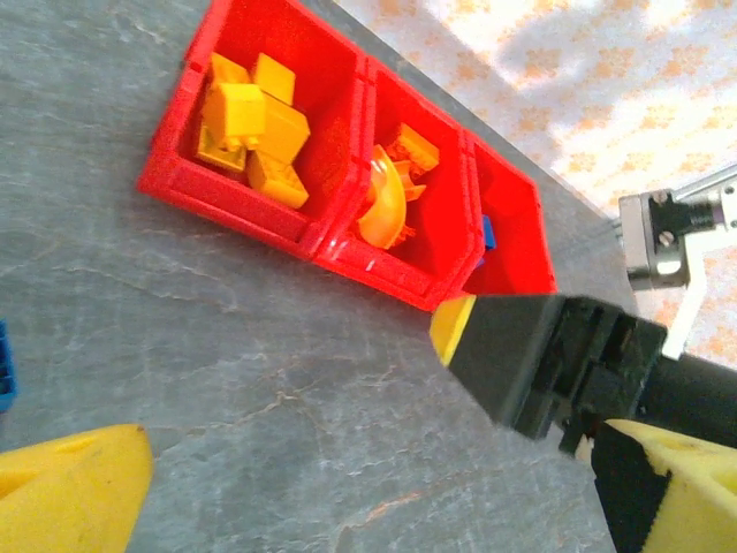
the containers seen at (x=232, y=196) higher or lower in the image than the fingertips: higher
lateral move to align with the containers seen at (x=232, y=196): 9 cm left
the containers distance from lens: 28 cm
